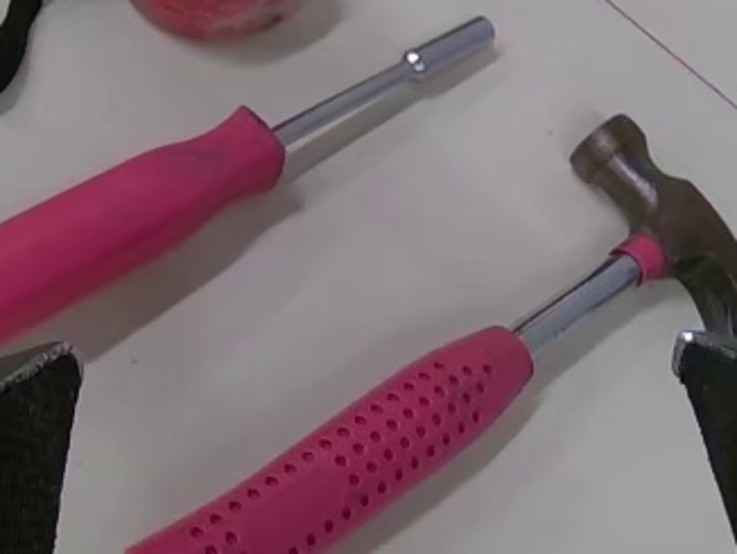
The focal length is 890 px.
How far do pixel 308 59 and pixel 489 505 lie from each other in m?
0.128

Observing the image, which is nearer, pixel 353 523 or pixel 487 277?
pixel 353 523

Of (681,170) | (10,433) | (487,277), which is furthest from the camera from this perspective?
(681,170)

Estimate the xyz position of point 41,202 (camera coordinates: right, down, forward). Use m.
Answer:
(-0.076, -0.017, 0.200)

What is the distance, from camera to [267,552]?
167 millimetres

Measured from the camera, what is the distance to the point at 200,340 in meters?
0.193

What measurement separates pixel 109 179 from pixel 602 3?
0.592ft

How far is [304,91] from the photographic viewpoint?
23.8 centimetres

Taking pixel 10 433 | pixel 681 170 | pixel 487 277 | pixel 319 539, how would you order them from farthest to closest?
pixel 681 170
pixel 487 277
pixel 319 539
pixel 10 433

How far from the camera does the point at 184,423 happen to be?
0.183 metres

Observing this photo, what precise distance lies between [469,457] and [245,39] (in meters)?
0.127

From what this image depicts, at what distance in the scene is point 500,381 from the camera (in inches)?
7.90

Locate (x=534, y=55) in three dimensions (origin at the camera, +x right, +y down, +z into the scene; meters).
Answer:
(0.050, -0.067, 0.271)

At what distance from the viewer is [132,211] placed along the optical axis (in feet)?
0.631

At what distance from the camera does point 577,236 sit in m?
0.239

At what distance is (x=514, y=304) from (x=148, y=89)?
10.8 cm

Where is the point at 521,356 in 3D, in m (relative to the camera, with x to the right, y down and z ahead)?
(0.035, 0.018, 0.206)

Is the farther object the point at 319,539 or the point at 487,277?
the point at 487,277

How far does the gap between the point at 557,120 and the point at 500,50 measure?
0.092 ft

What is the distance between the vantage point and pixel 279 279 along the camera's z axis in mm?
206

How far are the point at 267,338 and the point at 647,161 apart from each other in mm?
116

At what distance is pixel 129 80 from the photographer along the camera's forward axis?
0.224 metres
